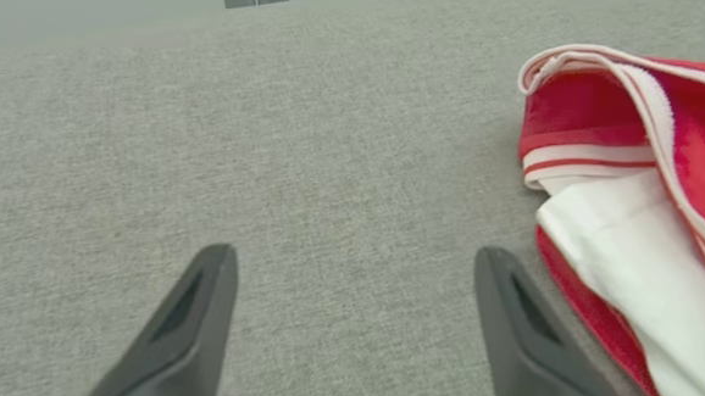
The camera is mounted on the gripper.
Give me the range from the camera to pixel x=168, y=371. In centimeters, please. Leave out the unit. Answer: 7.6
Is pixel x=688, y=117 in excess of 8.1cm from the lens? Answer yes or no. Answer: yes
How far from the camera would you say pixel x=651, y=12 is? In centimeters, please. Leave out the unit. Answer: 33.2
